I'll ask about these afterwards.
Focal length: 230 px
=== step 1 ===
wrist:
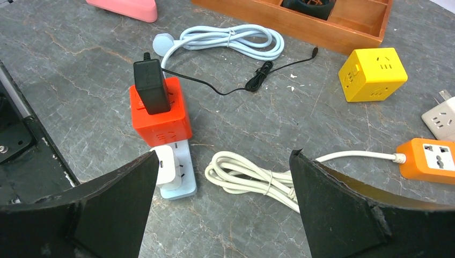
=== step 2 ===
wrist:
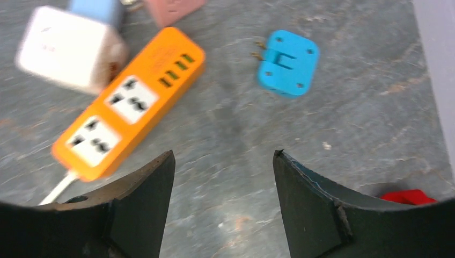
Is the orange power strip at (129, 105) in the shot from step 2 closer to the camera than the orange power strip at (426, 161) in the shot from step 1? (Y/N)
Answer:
Y
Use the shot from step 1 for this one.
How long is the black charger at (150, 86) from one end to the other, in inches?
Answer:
2.4 inches
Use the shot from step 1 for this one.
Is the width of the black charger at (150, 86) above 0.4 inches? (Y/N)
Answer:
Y
